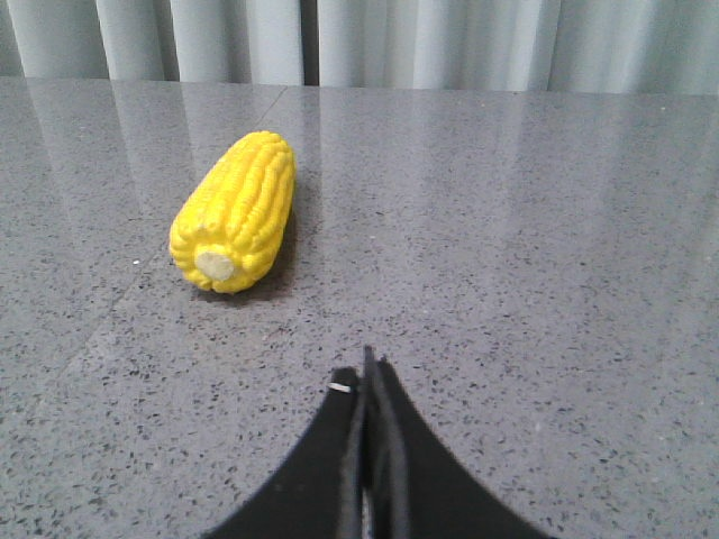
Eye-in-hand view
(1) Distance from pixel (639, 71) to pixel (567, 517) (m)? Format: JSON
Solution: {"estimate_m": 0.622}
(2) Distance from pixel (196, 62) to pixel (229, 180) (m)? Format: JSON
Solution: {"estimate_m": 0.464}
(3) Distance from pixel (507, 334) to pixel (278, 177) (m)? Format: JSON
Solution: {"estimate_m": 0.151}
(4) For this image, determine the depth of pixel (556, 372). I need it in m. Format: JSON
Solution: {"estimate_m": 0.228}
